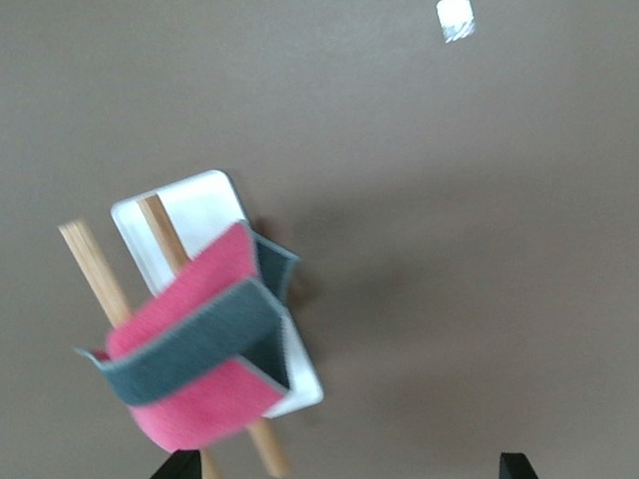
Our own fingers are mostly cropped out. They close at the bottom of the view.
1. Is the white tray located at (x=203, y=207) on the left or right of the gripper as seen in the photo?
left
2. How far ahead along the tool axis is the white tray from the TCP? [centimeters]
28.3 centimeters
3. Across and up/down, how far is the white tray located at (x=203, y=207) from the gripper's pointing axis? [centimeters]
left by 14.8 centimeters; up by 9.4 centimeters
